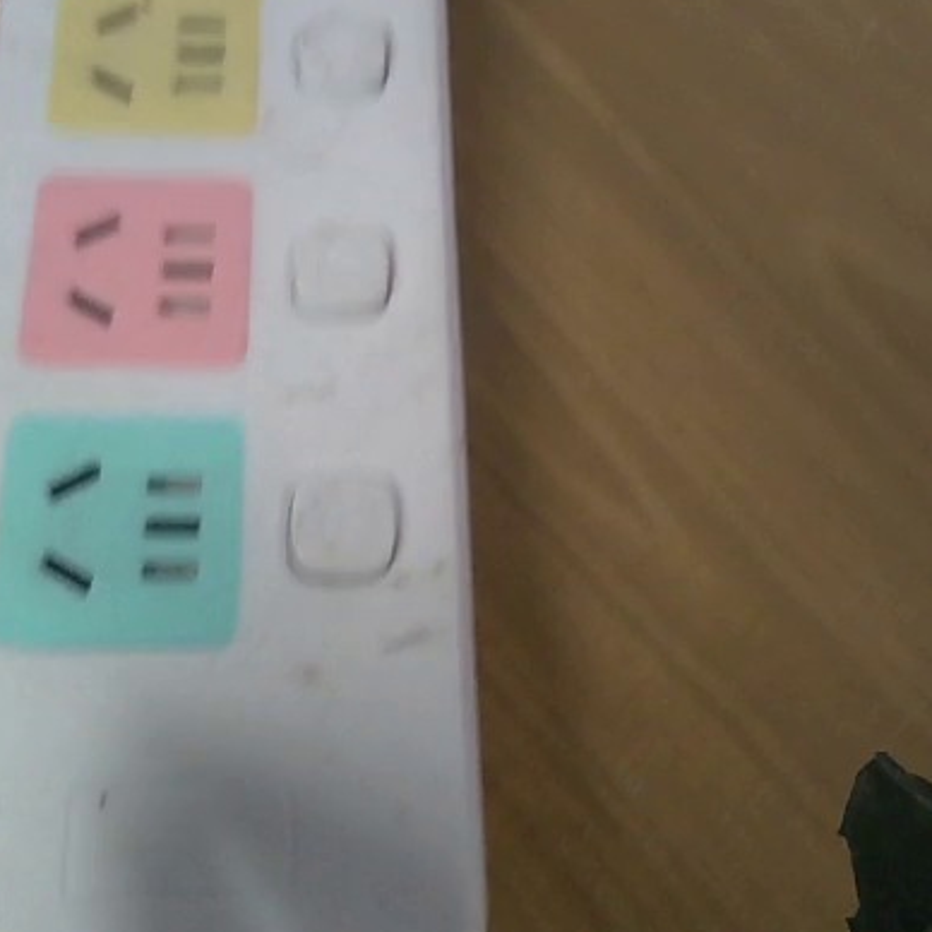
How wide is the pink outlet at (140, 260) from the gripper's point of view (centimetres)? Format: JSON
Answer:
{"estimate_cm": 3.3}
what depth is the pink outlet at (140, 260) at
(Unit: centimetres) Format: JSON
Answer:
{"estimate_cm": 14.5}
